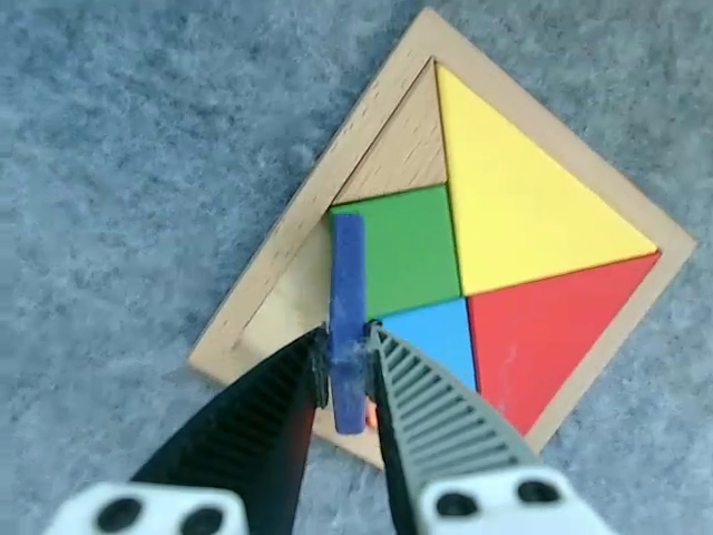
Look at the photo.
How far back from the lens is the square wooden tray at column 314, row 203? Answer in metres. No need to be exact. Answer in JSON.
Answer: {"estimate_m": 0.14}
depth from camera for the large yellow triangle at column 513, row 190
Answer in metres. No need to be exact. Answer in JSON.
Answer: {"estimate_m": 0.15}
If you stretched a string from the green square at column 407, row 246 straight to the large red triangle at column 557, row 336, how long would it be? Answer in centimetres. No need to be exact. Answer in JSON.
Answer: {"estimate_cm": 6}
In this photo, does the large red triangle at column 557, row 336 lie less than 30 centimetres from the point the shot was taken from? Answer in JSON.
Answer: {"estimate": true}
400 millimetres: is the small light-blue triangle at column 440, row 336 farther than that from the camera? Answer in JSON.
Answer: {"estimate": false}
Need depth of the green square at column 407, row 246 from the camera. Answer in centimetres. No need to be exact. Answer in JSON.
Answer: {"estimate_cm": 15}
